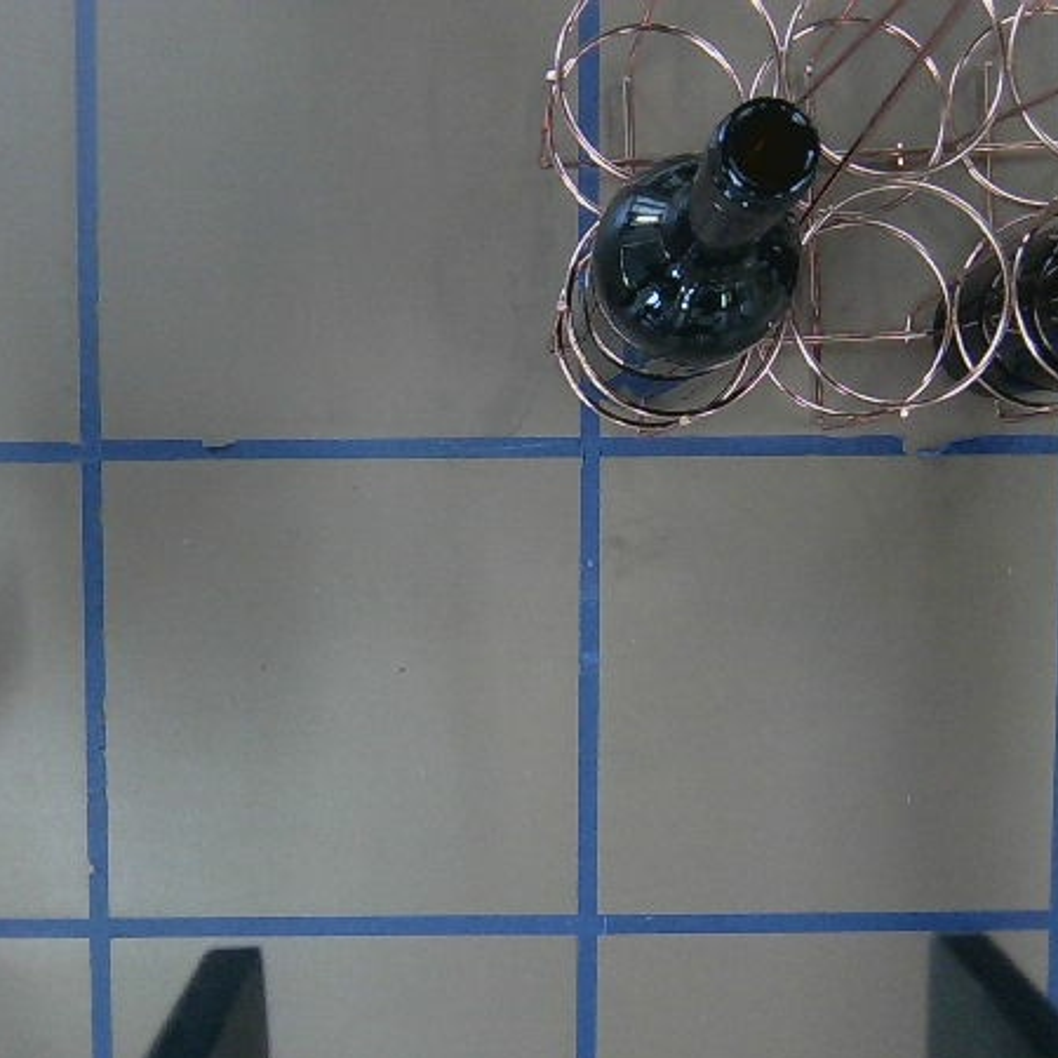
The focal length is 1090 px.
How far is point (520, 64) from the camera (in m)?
0.525
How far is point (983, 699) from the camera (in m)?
0.542
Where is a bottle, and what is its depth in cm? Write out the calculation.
Location: (699, 245)
Opposite edges: (663, 162), (776, 324)
Span in pixels = sqrt((776 - 663)**2 + (324 - 162)**2) = 198 px
True span ~ 6.6 cm
Depth = focal length * true span / span in pixels = 1090 * 6.6 / 198 = 36.3 cm
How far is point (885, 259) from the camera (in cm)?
53.0
